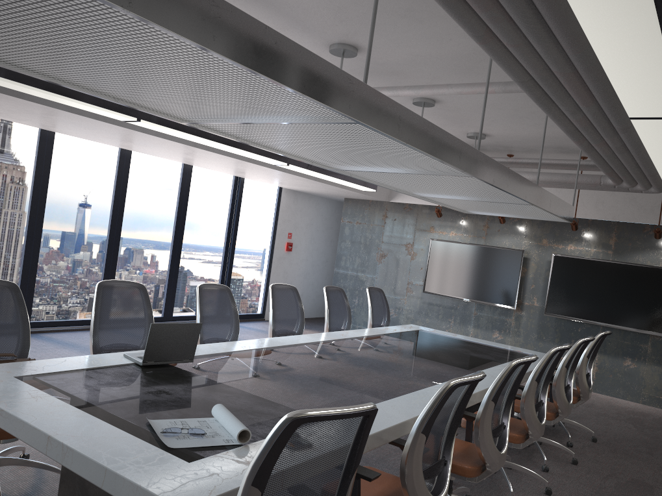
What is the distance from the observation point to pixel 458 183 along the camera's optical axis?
4883mm

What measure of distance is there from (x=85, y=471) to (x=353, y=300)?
882cm

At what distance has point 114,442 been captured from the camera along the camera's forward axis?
2.35 meters

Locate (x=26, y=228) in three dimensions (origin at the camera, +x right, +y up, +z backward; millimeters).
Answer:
(-3782, 238, -7169)

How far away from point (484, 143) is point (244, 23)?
658 cm

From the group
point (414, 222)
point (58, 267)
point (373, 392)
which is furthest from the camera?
point (414, 222)

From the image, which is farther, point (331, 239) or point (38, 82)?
point (331, 239)

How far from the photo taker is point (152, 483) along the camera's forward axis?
203 cm

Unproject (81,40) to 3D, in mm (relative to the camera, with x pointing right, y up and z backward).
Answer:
(-955, 794, -2205)

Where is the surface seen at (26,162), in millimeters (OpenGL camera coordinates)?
(-3730, 1048, -7070)

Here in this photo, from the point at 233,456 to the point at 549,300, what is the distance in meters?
7.42

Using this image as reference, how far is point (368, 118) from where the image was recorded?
115 inches

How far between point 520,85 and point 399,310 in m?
7.10

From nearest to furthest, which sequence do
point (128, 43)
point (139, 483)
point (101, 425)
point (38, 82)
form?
point (139, 483), point (128, 43), point (101, 425), point (38, 82)

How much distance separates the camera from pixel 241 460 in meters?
2.34

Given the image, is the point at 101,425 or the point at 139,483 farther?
the point at 101,425

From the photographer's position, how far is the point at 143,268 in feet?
28.4

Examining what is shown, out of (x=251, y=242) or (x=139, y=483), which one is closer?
(x=139, y=483)

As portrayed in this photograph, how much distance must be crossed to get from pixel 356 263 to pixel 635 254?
15.4 feet

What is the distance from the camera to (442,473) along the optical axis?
2.87 metres

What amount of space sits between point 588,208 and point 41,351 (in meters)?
7.68

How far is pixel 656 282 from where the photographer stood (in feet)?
26.3

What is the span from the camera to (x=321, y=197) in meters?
12.0
